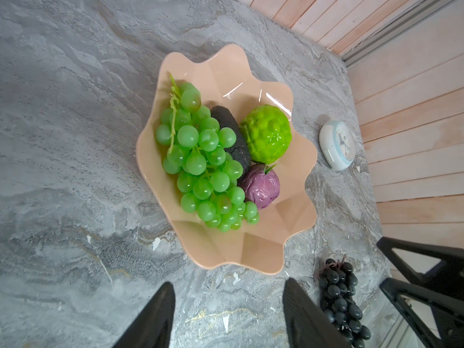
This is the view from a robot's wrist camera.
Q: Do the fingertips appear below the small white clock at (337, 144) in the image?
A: Yes.
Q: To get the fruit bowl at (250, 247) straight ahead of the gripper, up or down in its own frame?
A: For pointing at the fruit bowl at (250, 247), the required vertical shift in the gripper's own frame is down.
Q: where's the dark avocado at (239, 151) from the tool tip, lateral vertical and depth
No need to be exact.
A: Head 10mm to the right, 15mm up and 141mm forward.
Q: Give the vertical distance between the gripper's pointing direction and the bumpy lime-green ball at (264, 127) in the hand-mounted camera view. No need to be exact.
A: Nudge it 36mm up.
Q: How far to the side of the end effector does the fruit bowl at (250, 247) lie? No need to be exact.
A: It's 25mm to the right.
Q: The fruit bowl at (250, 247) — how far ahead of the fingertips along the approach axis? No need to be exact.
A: Roughly 109mm ahead of the tips.
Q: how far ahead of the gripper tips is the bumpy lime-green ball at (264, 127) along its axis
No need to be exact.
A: Around 160mm forward.
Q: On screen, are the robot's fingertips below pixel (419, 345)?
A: No.
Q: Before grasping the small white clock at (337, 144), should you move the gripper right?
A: yes
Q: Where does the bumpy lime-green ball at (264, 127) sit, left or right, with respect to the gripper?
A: Right, as far as I can tell.
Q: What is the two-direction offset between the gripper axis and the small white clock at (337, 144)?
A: To line the gripper up with the small white clock at (337, 144) in its own frame, it should move 225mm to the right and 36mm down.
